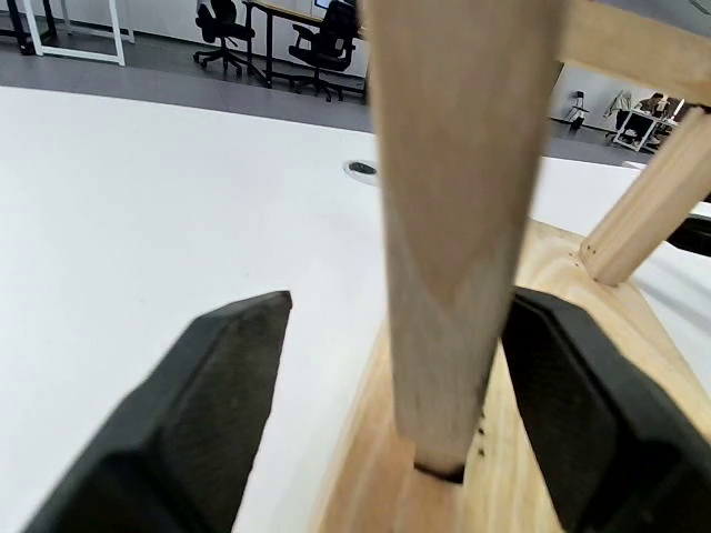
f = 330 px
(1) What is the distance between the camera and the point at column 269, row 333? Reply in plain English.
Solution: Maybe 8.4 centimetres.
(2) Distance from camera: which is greater, the point at column 393, row 516 or the point at column 664, row 204? Reply in plain English.
Solution: I'd go with the point at column 664, row 204.
(3) How far off is the point at column 407, row 403 from whoever took this picture? Reply in plain English.
Solution: I'd say 8.7 centimetres.
